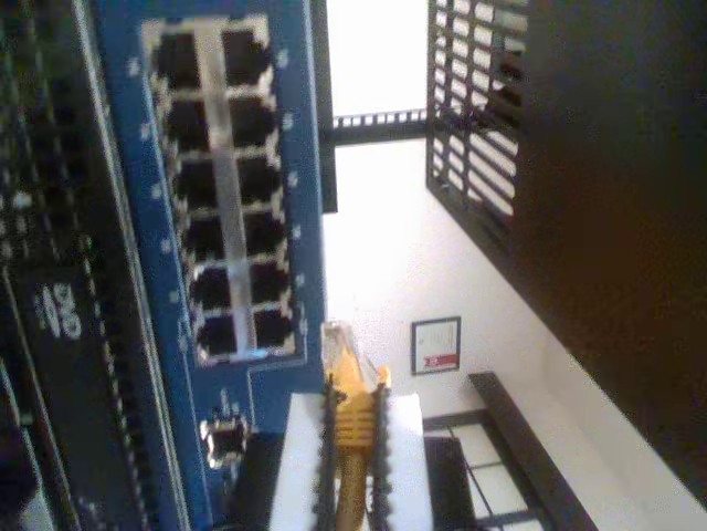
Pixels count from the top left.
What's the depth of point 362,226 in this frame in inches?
152.9
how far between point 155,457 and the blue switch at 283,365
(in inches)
1.6
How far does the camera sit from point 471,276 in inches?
164.8
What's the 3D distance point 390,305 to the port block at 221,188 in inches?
159.2
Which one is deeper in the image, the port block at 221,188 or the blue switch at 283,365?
blue switch
